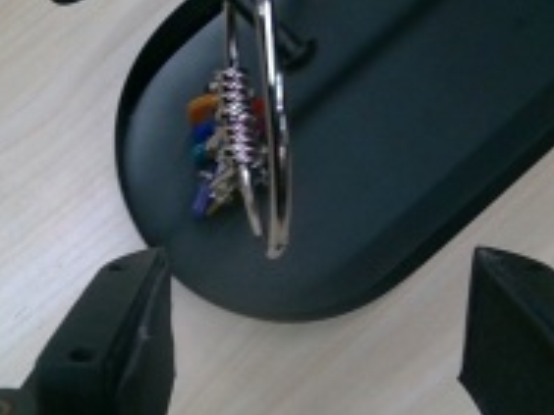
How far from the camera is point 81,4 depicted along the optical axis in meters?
0.302

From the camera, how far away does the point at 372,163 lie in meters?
0.310

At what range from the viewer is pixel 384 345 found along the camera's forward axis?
0.997 feet

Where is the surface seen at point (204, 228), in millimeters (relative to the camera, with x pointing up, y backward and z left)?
(-10, -297, 34)

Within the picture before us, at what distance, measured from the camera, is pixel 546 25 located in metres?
0.327

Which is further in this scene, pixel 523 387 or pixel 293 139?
pixel 293 139

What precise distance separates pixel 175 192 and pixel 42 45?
9.2 centimetres

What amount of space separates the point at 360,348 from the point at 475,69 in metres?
0.148

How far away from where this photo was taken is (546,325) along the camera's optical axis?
79mm

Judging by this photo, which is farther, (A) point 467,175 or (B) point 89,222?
(A) point 467,175

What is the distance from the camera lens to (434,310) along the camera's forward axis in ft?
1.013

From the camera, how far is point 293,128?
0.307m

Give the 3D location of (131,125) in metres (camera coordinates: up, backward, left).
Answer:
(0.038, -0.297, 0.068)

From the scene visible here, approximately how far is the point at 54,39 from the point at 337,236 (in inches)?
6.35

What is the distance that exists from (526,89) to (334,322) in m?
0.149

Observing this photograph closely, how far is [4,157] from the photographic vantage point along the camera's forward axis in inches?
11.44

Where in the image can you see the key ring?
[269, 80]

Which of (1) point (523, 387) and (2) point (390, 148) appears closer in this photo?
(1) point (523, 387)
